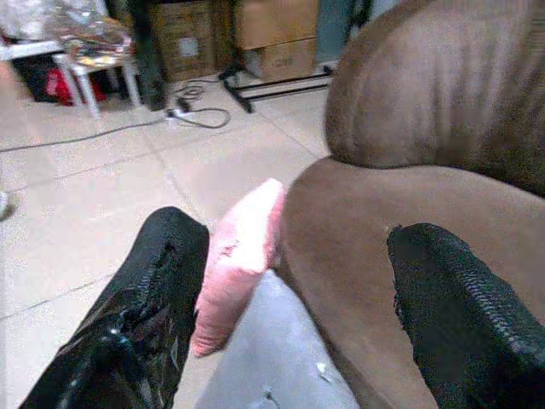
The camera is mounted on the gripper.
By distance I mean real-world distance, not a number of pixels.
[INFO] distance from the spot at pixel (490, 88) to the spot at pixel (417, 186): 0.227 m.
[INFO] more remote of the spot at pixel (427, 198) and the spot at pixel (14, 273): The spot at pixel (14, 273).
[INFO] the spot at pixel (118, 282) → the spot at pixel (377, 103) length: 0.637 m.
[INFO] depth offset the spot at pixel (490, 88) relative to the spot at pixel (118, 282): 0.572 m.
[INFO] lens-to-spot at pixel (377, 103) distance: 0.630 m.
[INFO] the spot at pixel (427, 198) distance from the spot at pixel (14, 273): 1.069 m.
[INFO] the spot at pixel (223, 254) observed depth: 0.627 m.
